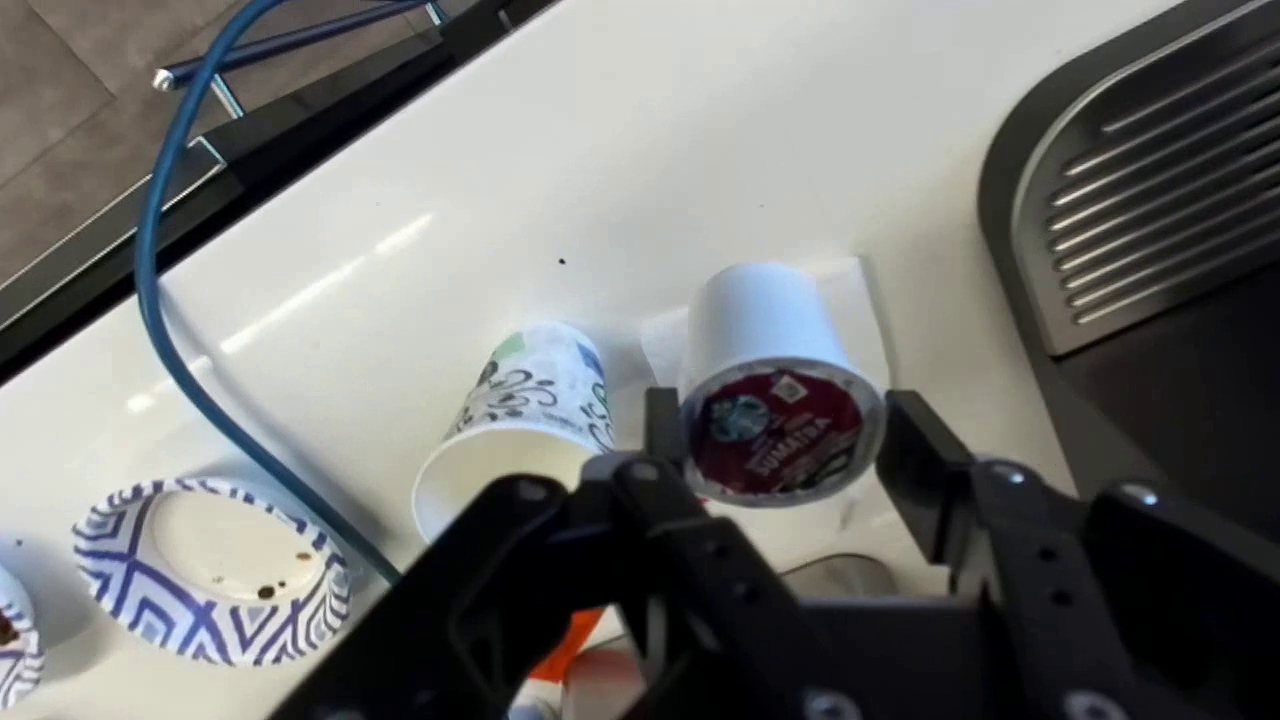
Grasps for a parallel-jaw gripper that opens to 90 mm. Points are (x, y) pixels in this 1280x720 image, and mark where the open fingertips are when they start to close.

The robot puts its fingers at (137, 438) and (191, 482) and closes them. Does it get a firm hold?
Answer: Yes

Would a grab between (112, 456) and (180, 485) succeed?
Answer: Yes

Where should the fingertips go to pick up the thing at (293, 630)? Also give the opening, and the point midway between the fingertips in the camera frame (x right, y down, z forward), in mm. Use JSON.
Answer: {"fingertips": [[133, 427], [189, 502]], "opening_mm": 55, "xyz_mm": [-276, 59, 419]}

